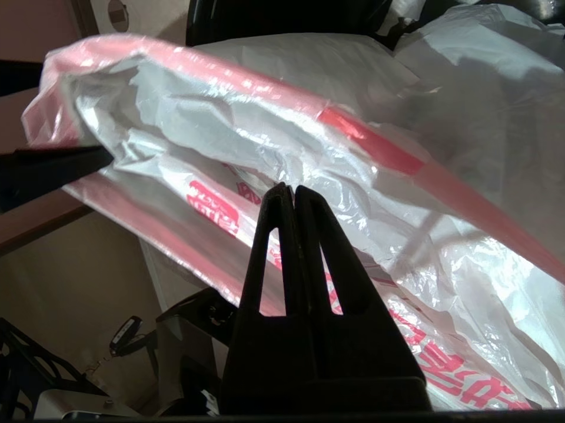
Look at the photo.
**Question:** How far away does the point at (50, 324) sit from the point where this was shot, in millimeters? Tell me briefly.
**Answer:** Along the camera's viewing axis, the point at (50, 324) is 944 millimeters out.

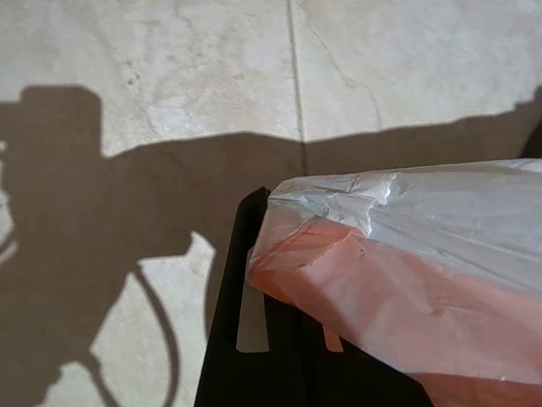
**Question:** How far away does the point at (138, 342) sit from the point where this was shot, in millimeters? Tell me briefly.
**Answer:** Along the camera's viewing axis, the point at (138, 342) is 374 millimeters out.

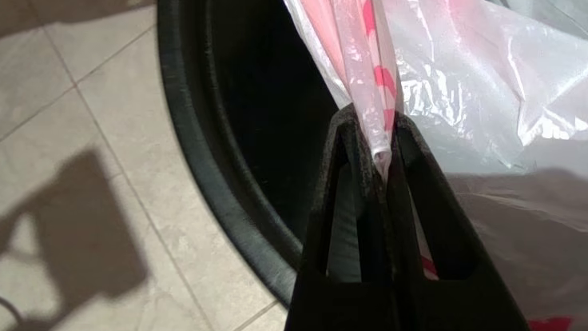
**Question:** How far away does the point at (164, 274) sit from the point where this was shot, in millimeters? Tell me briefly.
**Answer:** Along the camera's viewing axis, the point at (164, 274) is 464 millimeters out.

